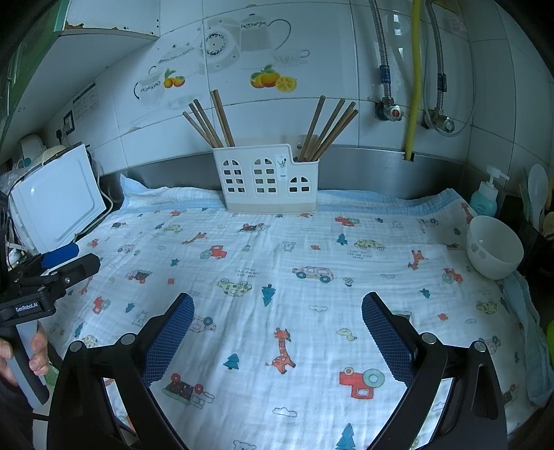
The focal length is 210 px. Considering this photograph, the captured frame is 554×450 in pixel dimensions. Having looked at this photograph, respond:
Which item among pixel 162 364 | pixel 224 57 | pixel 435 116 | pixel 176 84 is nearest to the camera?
pixel 162 364

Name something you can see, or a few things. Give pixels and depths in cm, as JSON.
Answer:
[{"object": "white holder", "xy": [266, 180], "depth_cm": 38.2}]

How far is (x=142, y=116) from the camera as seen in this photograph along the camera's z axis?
432 mm

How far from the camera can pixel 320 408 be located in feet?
0.47

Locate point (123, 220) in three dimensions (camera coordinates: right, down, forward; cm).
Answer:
(-41.5, -4.1, 47.2)

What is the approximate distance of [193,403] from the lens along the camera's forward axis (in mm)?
149

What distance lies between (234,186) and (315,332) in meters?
0.30

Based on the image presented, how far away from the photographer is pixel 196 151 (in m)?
0.49

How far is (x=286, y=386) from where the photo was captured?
16.6 centimetres

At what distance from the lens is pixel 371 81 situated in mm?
332

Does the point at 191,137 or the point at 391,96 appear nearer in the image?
the point at 391,96

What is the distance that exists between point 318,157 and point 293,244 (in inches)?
6.21

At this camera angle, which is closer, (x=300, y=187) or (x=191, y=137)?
(x=300, y=187)

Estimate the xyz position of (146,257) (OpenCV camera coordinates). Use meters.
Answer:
(-0.238, 0.041, 0.339)

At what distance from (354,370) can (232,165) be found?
1.206 ft

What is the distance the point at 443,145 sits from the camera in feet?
1.21

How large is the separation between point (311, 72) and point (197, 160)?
0.34m

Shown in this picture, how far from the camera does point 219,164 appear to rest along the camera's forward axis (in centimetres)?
37.6
